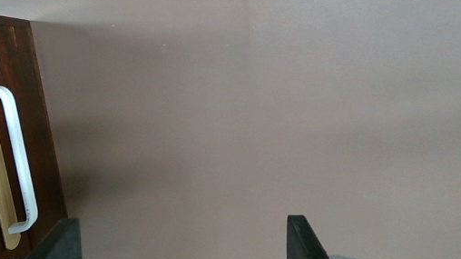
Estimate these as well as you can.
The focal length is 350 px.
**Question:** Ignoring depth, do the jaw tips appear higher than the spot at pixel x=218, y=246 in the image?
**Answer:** yes

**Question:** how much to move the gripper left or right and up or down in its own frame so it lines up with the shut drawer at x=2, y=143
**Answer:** left: 218 millimetres, down: 42 millimetres

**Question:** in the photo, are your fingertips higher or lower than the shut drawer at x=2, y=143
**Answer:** lower

